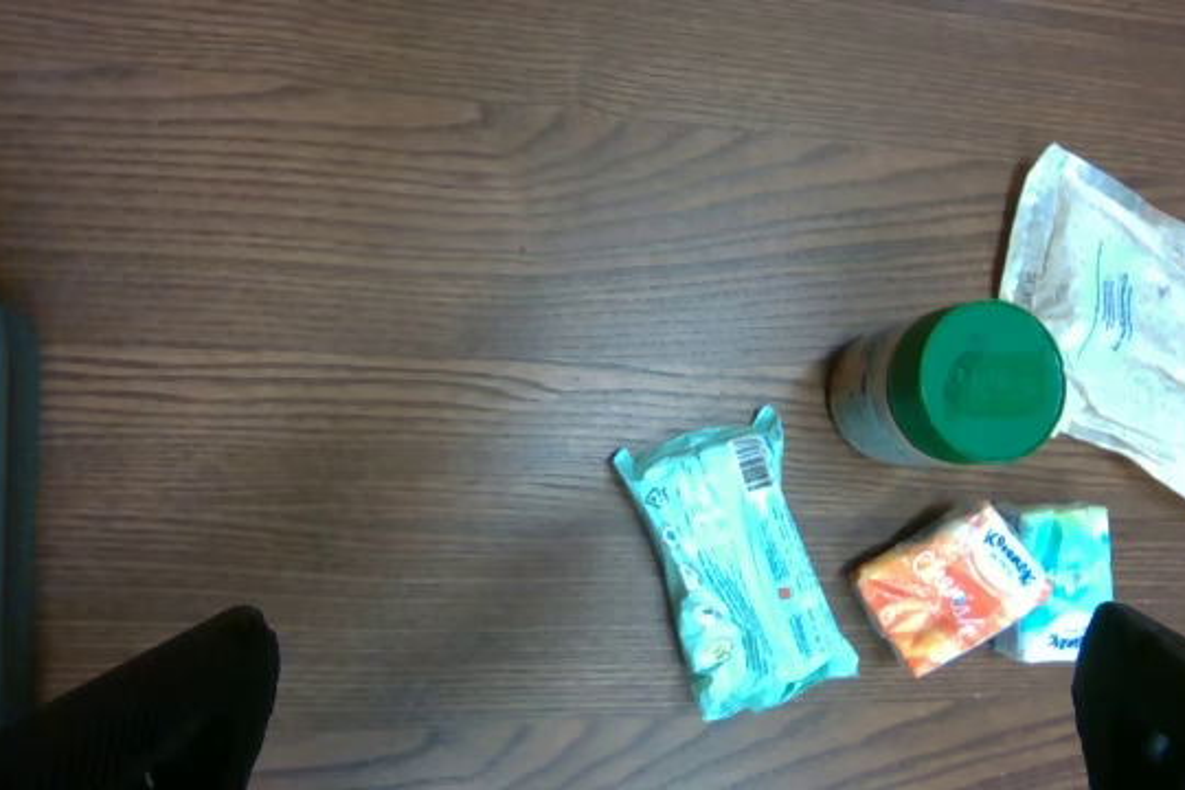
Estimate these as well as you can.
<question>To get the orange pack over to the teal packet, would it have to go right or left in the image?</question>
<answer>Left</answer>
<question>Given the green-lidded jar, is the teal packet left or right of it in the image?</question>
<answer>Left</answer>
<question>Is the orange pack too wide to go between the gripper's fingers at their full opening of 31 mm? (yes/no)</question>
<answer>Yes</answer>
